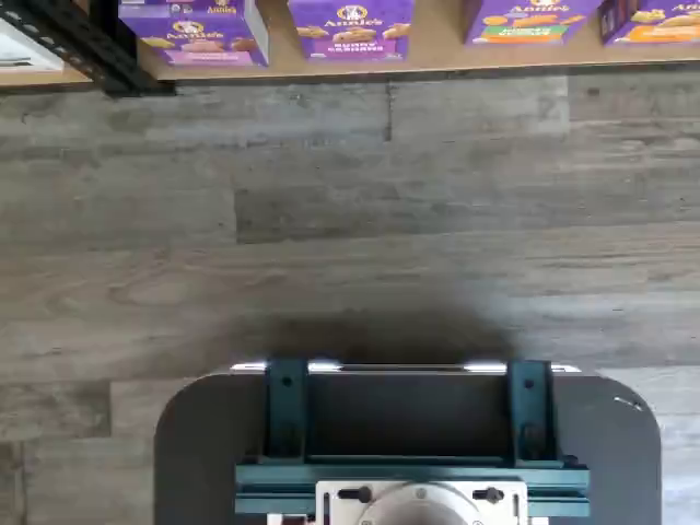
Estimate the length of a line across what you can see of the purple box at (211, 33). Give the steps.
Real size ≈ 16.9 cm
Endpoints: (135, 33), (267, 33)
Size in pixels = 267 - 135 = 132 px
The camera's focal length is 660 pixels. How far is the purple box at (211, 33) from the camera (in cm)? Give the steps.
Depth = focal length * real size / size in pixels = 660 * 16.9 / 132 = 84.5 cm
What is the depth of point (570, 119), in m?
0.982
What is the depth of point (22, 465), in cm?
99.6
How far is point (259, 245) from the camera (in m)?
0.990
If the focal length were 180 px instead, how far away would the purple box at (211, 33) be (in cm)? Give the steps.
Depth = focal length * real size / size in pixels = 180 * 16.9 / 132 = 23.0 cm
